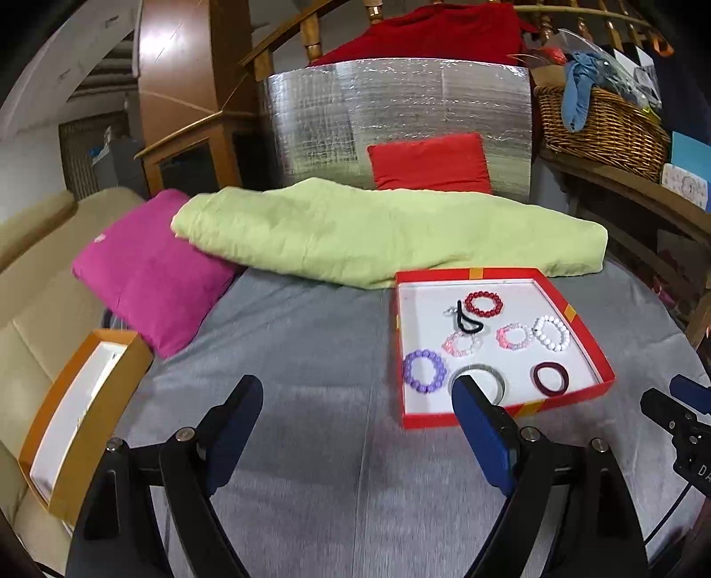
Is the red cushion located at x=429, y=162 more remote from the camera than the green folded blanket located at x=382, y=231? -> Yes
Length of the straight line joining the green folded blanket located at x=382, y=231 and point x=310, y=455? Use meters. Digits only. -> 0.363
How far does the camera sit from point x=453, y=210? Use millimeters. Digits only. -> 493
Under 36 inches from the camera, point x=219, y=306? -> Yes
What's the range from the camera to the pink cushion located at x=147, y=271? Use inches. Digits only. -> 15.9
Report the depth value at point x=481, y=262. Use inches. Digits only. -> 17.5
